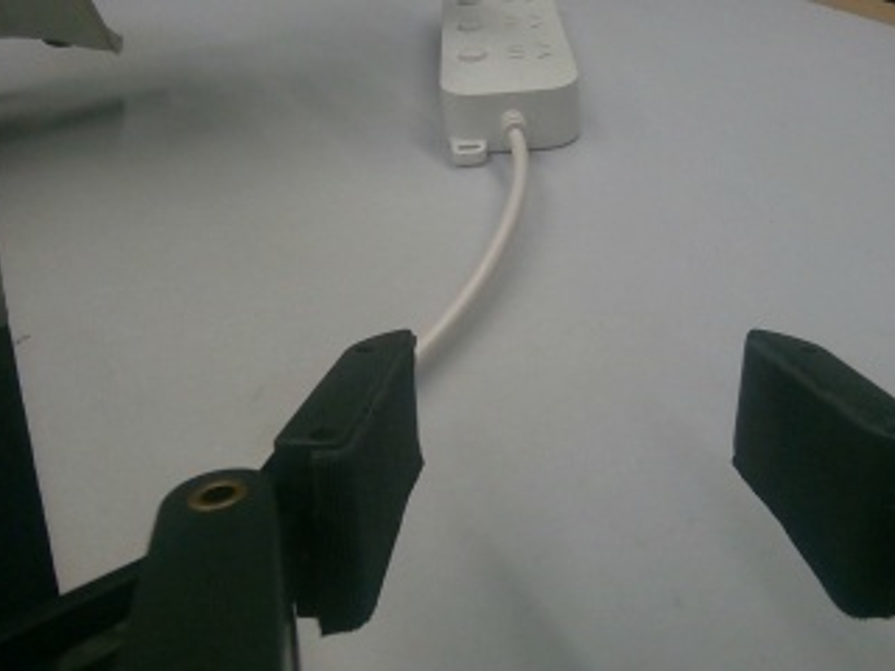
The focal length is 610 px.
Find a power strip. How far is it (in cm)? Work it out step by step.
Location: (510, 68)
Edges: (440, 82), (577, 82)
Size in the image = 577 - 440 = 137 px
True size ≈ 6.5 cm
Distance from the camera = focal length * true size / size in the image = 610 * 6.5 / 137 = 28.9 cm
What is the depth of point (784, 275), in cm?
23.2
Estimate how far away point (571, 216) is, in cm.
26.3
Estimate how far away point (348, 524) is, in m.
0.068
